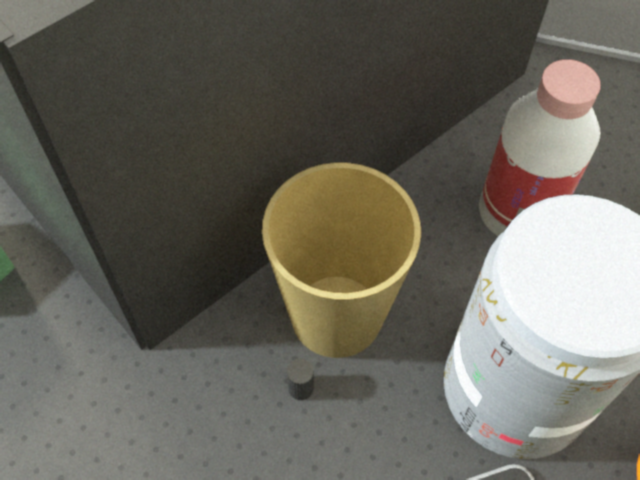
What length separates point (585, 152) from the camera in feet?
1.47

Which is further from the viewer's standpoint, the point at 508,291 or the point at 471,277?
the point at 471,277

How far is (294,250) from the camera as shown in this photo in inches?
18.15

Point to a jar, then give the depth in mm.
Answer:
[549, 327], 331 mm

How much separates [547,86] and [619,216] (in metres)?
0.10

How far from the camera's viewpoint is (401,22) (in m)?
0.42

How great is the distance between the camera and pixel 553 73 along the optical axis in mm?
430

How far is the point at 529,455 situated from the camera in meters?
0.44

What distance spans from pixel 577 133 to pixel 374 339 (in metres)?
0.17

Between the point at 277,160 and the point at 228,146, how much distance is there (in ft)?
0.15

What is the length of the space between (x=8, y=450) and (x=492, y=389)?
270 mm

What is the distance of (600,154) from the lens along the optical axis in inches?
22.01

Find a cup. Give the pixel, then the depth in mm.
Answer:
[340, 253], 486 mm

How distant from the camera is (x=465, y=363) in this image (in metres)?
0.41

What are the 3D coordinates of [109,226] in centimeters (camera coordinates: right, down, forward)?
(-9.6, -0.6, 36.9)

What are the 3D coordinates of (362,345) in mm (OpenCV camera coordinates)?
(25, 62, 473)

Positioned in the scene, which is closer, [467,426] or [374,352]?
[467,426]

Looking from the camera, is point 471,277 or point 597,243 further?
point 471,277

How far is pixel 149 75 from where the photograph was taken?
1.040 ft
